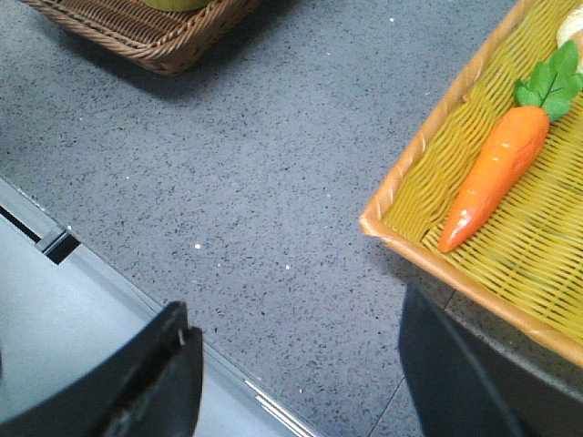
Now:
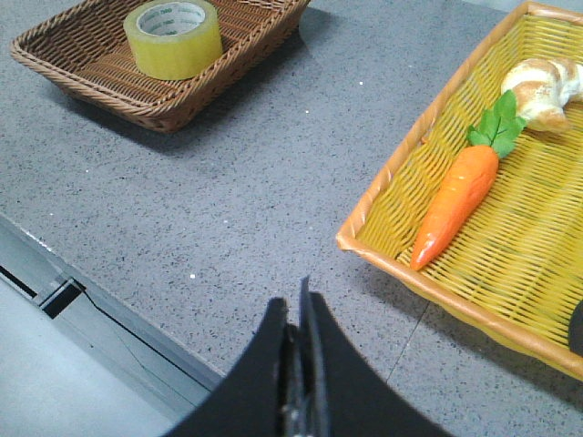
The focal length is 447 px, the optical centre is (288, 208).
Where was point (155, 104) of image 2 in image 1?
[154, 45]
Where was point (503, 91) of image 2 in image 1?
[561, 39]
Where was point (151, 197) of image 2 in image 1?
[152, 152]
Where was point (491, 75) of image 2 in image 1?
[548, 17]
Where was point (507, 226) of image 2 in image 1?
[551, 201]
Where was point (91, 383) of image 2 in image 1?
[104, 312]
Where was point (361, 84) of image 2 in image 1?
[391, 21]
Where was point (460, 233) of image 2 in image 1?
[497, 209]
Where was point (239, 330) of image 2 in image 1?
[247, 310]
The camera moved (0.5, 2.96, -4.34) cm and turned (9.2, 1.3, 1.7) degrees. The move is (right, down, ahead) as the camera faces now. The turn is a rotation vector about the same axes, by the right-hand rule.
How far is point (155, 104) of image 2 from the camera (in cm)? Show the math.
Same point in image 1: (154, 45)
Lens distortion: small
Corrected for the turn = (154, 45) rotated by (-9.2, -1.3, -1.7) degrees = (145, 126)
Shift in y = 126 - 104 = 22 px
Pixels from centre = 126 - 208 = -82 px
Depth = (focal length · move down - pixels from centre · move ahead) / shift = (447 · 2.96 - (-82) · (-4.34)) / 22 = (1323.12 - 355.88) / 22 = 967.24 / 22 = 44.0 cm
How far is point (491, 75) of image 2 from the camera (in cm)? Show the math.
Same point in image 1: (548, 17)
Lens distortion: small
Corrected for the turn = (548, 17) rotated by (-9.2, -1.3, -1.7) degrees = (517, 92)
Shift in x = 517 - 491 = 26 px
Pixels from centre = 517 - 288 = 229 px
Depth = (focal length · move right - pixels from centre · move ahead) / shift = (447 · 0.5 - 229 · (-4.34)) / 26 = (223.5 - (-993.86)) / 26 = 1217.36 / 26 = 46.8 cm
